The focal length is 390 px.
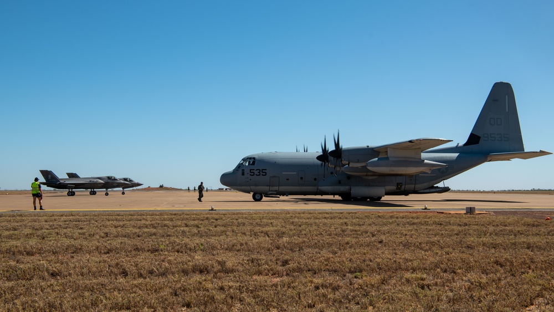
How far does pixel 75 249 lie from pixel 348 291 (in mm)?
6187

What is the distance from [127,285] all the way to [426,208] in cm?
1818

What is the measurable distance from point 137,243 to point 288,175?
2151cm

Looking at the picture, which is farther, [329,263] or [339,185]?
[339,185]

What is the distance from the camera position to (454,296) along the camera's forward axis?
5.42m

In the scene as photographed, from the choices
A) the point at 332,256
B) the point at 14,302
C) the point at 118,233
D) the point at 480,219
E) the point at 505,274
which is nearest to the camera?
the point at 14,302

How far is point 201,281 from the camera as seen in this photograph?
6117mm

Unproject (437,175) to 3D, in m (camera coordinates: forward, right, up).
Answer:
(30.80, 12.61, -1.52)

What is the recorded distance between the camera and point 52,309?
16.1ft

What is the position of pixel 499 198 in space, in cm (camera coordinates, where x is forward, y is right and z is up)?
(4084, 2317, -443)

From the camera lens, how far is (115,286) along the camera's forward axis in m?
5.83

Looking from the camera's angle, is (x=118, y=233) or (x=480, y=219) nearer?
(x=118, y=233)

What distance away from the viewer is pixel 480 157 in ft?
103

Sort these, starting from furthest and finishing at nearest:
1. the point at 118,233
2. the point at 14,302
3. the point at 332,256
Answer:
1. the point at 118,233
2. the point at 332,256
3. the point at 14,302

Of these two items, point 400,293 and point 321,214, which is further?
point 321,214

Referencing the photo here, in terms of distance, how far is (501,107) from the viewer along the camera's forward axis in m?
32.9

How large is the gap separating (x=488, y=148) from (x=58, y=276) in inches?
1317

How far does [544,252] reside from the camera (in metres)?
8.41

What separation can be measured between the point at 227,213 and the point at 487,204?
2018cm

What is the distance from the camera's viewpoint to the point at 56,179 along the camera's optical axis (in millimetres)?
52000

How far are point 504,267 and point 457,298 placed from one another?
243cm

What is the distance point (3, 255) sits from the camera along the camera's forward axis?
7.96 metres

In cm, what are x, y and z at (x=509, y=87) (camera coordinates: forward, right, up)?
(3303, 1958, 577)
